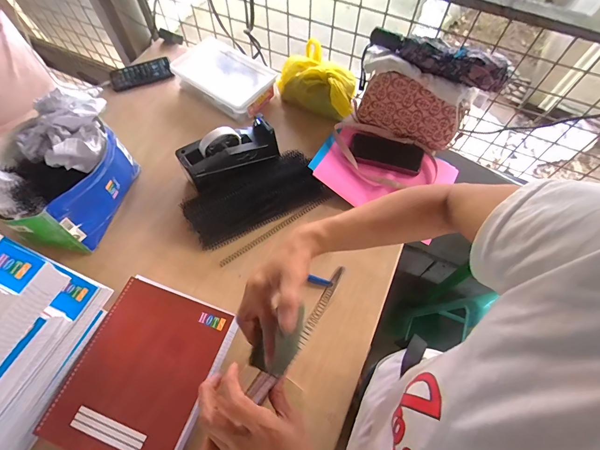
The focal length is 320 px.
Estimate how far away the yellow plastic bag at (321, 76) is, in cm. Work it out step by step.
Edges: (288, 56), (350, 114)
Real size ≈ 20.3 cm
Size in pixels = √((350 - 288)² + (114 - 56)²) = 85 px
Distance = focal length · real size / size in pixels = 320 · 20.3 / 85 = 76.4 cm
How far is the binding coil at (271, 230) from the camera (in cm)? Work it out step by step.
Edges: (219, 265), (330, 194)
Real size ≈ 26.2 cm
Size in pixels = √((330 - 219)² + (265 - 194)²) = 132 px
Distance = focal length · real size / size in pixels = 320 · 26.2 / 132 = 63.5 cm
